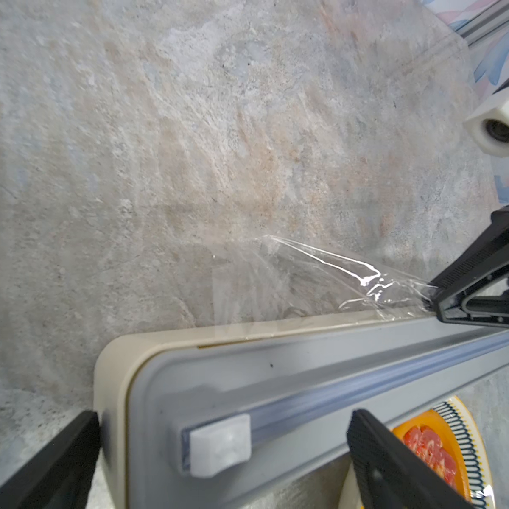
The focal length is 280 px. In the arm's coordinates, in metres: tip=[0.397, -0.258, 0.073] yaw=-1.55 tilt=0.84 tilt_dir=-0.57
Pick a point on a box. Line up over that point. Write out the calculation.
Box: at (309, 374)
Spot straight below the gripper: (226, 419)
Gap right in the image ≈ 0.033 m
Gap up in the image ≈ 0.011 m
Image right, in the arm's axes = (cos(yaw), sin(yaw)) = (cos(-1.55), sin(-1.55)) = (0.021, -1.000)
Image up, in the arm's axes = (-sin(yaw), cos(yaw)) = (1.000, 0.021)
Move = gap right × image right + gap up × image up = 0.033 × (0.021, -1.000) + 0.011 × (1.000, 0.021) = (0.012, -0.033) m
Target = tip + move = (0.397, -0.258) + (0.012, -0.033) = (0.409, -0.291) m
Length of the move = √(0.012² + (-0.033)²) = 0.035 m
Lined up before moving (within 0.02 m)? 0.035 ≥ 0.02, so no
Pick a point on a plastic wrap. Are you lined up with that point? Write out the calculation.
Plastic wrap: at (333, 272)
Spot straight below the gripper: (226, 419)
Gap right in the image ≈ 0.132 m
Gap up in the image ≈ 0.064 m
Image right, in the arm's axes = (cos(yaw), sin(yaw)) = (cos(-1.55), sin(-1.55)) = (0.021, -1.000)
Image up, in the arm's axes = (-sin(yaw), cos(yaw)) = (1.000, 0.021)
Move = gap right × image right + gap up × image up = 0.132 × (0.021, -1.000) + 0.064 × (1.000, 0.021) = (0.067, -0.131) m
Target = tip + move = (0.397, -0.258) + (0.067, -0.131) = (0.464, -0.389) m
Length of the move = √(0.067² + (-0.131)²) = 0.147 m
Lined up (within 0.02 m)? 0.147 ≥ 0.02, so no
